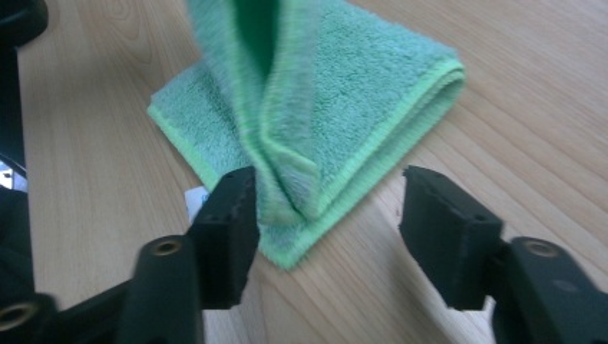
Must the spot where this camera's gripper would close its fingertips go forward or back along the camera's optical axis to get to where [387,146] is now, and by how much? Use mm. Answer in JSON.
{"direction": "forward", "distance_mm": 21}

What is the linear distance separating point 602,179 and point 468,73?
0.236 ft

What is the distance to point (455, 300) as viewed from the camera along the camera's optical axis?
0.073 meters

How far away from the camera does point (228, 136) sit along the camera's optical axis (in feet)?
0.506

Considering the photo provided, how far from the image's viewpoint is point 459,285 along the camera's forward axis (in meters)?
0.072

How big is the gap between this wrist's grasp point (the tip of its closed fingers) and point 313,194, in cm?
1.1

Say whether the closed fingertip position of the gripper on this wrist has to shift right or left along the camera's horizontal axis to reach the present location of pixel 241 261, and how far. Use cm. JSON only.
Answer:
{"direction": "left", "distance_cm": 2.4}

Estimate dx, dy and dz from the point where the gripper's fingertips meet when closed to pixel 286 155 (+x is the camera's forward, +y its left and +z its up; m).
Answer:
(0.006, 0.015, 0.013)

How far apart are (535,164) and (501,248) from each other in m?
0.080

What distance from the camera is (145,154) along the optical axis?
0.179 m

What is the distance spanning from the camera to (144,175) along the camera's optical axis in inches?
6.75

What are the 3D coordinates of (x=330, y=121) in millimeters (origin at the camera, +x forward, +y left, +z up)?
(139, -12, 23)

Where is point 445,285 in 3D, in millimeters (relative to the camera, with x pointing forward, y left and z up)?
(76, -35, -28)

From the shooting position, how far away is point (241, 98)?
12.8cm

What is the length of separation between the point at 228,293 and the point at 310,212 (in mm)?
57

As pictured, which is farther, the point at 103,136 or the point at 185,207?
the point at 103,136

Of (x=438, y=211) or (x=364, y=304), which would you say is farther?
(x=364, y=304)

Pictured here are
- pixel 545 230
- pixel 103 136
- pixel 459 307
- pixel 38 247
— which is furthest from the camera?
pixel 103 136

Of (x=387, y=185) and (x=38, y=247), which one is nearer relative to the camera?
(x=387, y=185)

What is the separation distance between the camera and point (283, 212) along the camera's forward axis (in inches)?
4.87

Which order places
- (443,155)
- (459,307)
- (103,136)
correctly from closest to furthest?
(459,307)
(443,155)
(103,136)

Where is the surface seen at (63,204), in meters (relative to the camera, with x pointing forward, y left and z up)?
(0.174, 0.135, -0.018)

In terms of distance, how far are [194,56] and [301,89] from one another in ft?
0.416

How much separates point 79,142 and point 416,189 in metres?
0.207

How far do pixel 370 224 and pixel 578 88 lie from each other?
4.45 inches

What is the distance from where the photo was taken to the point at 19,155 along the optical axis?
206mm

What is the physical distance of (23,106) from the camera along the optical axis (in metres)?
0.232
